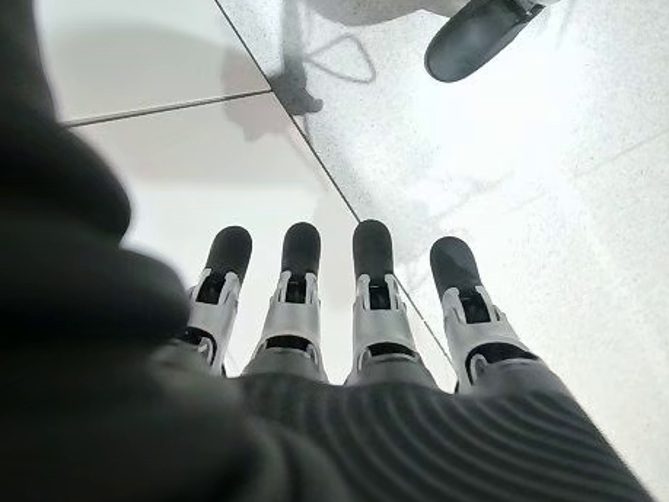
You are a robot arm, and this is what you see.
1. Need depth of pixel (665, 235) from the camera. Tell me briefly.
Roughly 57.3 centimeters.
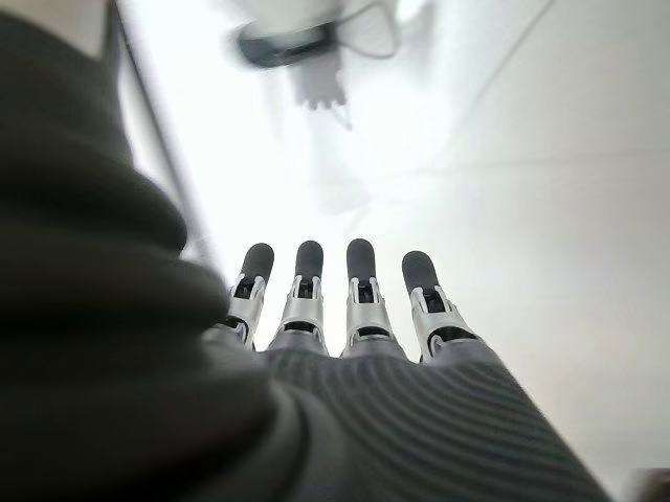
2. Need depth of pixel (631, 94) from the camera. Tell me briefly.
Roughly 42.1 centimeters.
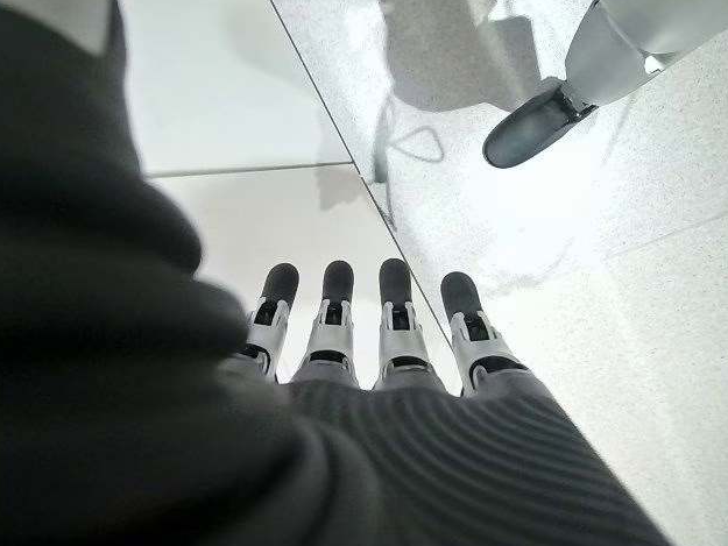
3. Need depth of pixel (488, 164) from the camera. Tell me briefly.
Roughly 51.5 centimeters.
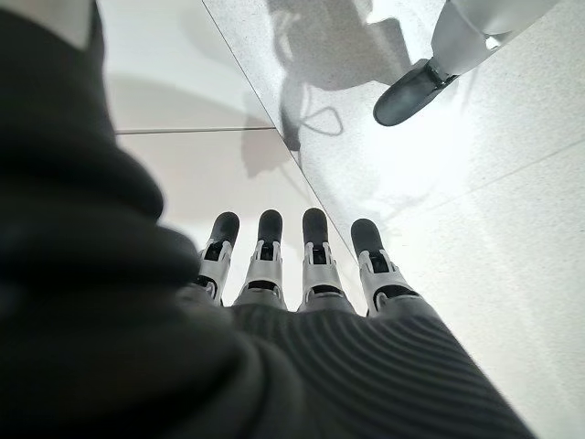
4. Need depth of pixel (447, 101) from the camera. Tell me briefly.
Roughly 47.9 centimeters.
